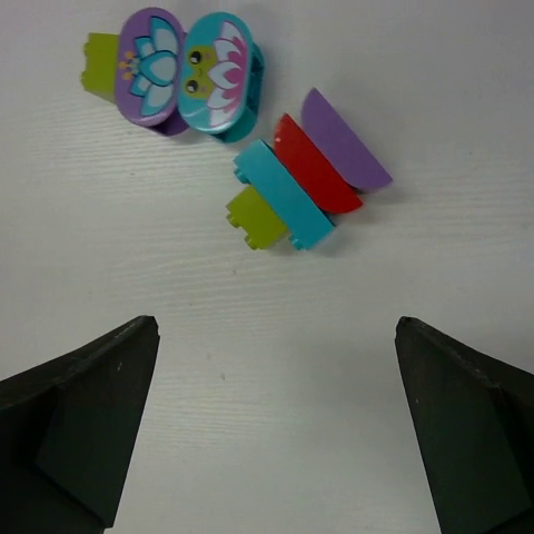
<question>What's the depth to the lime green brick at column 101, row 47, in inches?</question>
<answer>9.5 inches</answer>
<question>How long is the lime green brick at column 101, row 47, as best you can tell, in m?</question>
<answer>0.033 meters</answer>
